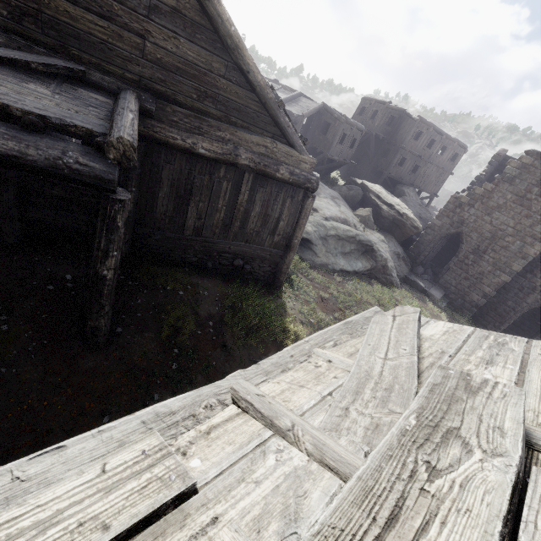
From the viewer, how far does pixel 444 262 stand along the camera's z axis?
2447cm

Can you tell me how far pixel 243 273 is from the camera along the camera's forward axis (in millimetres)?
8695

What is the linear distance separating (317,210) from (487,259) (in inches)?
477

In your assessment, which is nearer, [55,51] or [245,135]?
[55,51]

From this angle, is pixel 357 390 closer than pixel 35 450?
Yes

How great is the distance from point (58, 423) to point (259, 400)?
4813 mm

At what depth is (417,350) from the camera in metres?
2.22

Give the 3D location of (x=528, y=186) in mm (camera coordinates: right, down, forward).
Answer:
(15558, -5067, 16297)

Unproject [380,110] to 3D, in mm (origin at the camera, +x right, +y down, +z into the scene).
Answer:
(11393, -16544, 27938)

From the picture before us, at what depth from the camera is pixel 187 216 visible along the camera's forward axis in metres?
6.94

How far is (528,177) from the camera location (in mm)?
16250

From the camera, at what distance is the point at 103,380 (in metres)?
5.29

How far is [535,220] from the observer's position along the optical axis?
53.5 feet

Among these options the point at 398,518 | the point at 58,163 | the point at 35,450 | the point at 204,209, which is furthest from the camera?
the point at 204,209

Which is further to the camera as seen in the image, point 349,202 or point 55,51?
point 349,202

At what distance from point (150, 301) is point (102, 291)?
189cm

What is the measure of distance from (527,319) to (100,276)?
2748 cm

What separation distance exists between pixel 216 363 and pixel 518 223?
20263 mm

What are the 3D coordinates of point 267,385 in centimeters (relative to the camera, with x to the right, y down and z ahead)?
(-2, 85, 202)

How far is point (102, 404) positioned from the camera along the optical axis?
503 centimetres

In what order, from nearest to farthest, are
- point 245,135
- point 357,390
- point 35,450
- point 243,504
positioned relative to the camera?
point 243,504 < point 357,390 < point 35,450 < point 245,135

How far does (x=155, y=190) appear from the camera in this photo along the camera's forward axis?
6.43m

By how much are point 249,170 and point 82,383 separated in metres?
5.81
